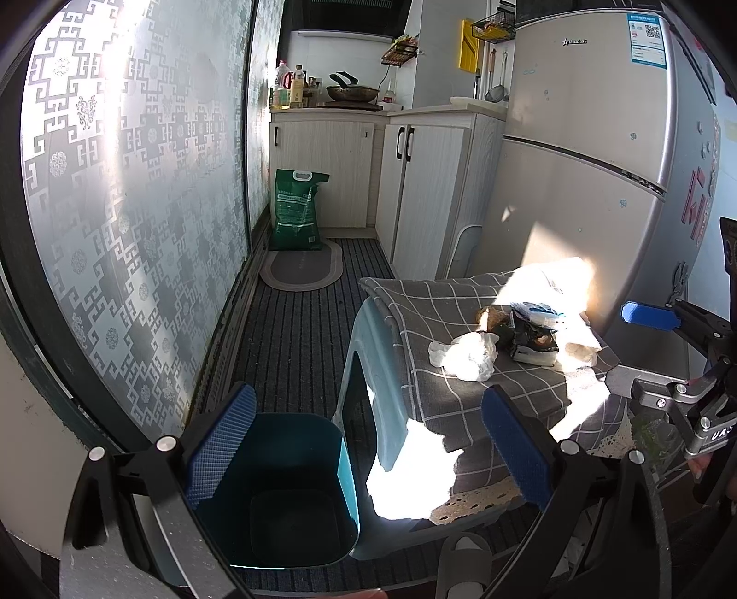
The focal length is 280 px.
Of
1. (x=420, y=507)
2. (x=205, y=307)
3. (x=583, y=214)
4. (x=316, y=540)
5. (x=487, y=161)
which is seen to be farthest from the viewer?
(x=205, y=307)

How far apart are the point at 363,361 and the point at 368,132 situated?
1.283 metres

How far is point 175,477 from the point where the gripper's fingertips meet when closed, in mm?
94

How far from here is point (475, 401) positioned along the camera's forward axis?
199mm

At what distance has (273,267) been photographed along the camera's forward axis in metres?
1.246

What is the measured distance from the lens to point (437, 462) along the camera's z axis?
186mm

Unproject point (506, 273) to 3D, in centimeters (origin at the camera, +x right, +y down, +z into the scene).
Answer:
(22.7, -5.0, 41.3)

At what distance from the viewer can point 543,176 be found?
0.392 meters

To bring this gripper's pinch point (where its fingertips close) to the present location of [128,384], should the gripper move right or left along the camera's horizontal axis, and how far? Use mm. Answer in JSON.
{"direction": "left", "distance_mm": 339}

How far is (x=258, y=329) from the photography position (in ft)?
2.982

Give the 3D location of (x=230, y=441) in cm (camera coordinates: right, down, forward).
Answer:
(-4.9, 4.9, 8.5)

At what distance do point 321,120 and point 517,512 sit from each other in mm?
1665

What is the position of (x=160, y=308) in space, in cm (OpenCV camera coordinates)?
(-36.0, 0.5, 40.4)

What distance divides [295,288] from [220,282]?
404mm

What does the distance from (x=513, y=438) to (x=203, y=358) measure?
684 millimetres

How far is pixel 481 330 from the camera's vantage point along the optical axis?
30.0 centimetres

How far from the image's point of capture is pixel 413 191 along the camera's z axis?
0.906 metres

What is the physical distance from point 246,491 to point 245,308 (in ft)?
2.107

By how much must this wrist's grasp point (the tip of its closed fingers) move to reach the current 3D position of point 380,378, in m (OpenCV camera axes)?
(0.016, 0.041, 0.154)

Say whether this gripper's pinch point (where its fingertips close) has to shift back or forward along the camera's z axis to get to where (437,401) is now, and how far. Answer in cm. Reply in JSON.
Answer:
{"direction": "forward", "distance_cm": 6.7}

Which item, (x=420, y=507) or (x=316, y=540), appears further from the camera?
(x=316, y=540)

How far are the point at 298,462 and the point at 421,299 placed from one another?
0.365 metres

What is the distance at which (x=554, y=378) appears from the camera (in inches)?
8.77

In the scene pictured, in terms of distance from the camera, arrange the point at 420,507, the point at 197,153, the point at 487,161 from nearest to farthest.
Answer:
the point at 420,507 → the point at 197,153 → the point at 487,161

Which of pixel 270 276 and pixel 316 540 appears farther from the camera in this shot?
pixel 270 276

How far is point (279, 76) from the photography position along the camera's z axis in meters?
1.013

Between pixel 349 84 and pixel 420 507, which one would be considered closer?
pixel 420 507
